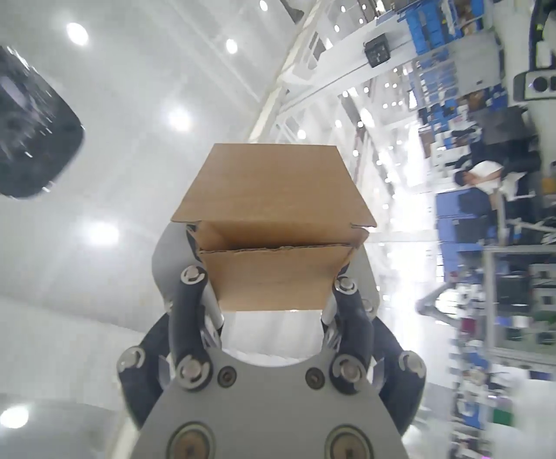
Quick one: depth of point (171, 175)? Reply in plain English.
Looks like 16.9 ft.
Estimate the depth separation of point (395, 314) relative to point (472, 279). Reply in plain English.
It's 13.5 ft deeper.
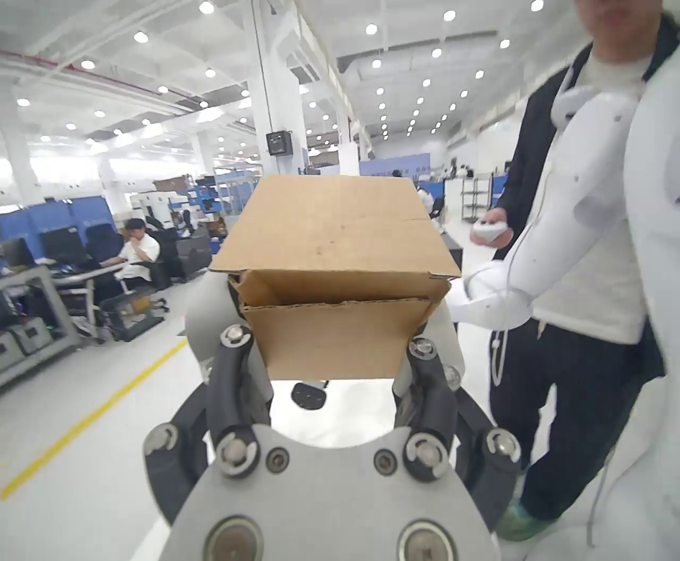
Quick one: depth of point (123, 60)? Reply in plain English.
Looks like 15.3 ft.
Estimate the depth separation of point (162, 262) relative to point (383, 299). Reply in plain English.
It's 12.1 ft deeper.
